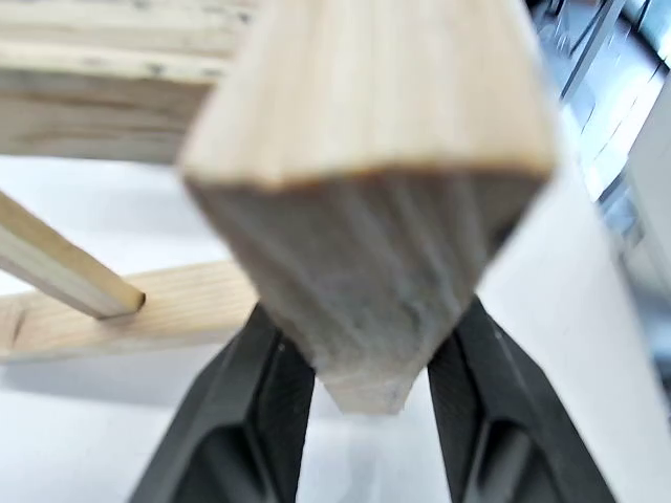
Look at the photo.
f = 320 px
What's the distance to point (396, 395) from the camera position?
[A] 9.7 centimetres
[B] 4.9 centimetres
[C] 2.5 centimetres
[A] 9.7 centimetres
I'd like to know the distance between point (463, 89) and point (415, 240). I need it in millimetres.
20 millimetres
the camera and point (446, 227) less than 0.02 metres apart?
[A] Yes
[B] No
[B] No
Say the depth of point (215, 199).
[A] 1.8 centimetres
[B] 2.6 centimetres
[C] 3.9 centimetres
[C] 3.9 centimetres
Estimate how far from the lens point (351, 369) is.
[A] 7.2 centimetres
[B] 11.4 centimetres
[A] 7.2 centimetres
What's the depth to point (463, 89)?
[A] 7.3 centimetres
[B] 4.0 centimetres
[B] 4.0 centimetres
